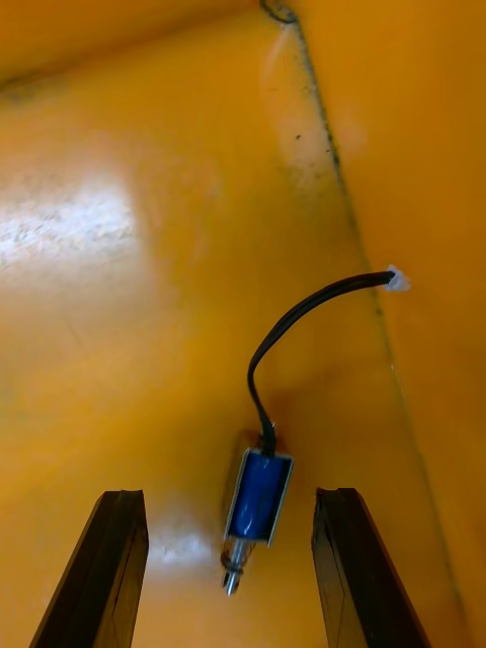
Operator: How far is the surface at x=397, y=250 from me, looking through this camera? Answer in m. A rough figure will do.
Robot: 0.11 m
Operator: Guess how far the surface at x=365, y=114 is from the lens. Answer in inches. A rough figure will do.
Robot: 4 in
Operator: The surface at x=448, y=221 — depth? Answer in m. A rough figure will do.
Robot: 0.08 m
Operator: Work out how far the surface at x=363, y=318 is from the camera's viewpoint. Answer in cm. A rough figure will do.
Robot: 13 cm
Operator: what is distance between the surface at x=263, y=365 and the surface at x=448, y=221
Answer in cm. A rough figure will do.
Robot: 7 cm
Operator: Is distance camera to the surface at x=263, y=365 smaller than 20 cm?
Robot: Yes
